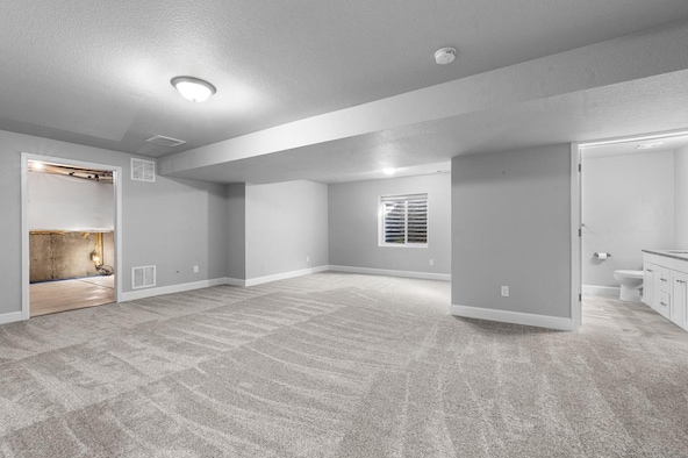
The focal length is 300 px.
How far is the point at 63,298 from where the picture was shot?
5.22 meters

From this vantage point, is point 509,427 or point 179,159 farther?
point 179,159

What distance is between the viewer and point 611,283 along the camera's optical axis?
16.2ft

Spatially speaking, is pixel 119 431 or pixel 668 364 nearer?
pixel 119 431

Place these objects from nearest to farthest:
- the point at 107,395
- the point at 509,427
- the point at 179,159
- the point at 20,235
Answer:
the point at 509,427
the point at 107,395
the point at 20,235
the point at 179,159

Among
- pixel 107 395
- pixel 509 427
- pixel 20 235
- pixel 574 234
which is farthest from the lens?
pixel 20 235

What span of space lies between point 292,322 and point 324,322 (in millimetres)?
399

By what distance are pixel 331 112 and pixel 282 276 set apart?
4.66m

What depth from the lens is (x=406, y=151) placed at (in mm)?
3701

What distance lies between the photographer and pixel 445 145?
343cm

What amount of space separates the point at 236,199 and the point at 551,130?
5.53 metres

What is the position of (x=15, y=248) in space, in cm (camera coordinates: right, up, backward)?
(-418, -24, -399)

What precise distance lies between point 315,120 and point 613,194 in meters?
5.15

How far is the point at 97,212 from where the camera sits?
6.98 meters

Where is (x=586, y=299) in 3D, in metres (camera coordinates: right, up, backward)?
(3.88, -1.12, -4.69)

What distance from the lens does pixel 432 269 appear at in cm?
699

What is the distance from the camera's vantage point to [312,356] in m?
2.73

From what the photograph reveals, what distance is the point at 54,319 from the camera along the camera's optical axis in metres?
4.02

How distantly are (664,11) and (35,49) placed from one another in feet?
13.2

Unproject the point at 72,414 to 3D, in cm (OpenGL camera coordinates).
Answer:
(-167, -115, -192)

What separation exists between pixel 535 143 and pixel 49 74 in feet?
15.3

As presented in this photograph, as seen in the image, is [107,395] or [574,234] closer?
[107,395]

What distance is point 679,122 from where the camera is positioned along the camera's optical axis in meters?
2.63
